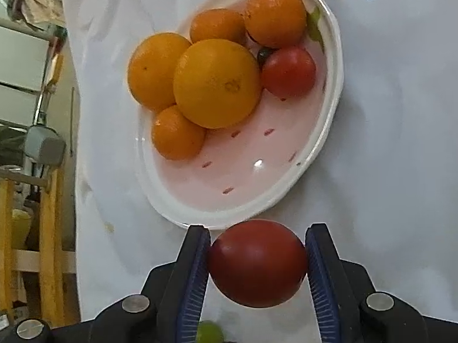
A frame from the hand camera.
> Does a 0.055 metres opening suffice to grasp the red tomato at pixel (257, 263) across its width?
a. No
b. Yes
b
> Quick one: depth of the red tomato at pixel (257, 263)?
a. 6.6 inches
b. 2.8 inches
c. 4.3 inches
c
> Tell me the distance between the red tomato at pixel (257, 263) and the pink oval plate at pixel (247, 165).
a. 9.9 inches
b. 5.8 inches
b
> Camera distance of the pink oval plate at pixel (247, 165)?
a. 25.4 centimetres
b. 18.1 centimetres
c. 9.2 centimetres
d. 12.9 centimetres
a
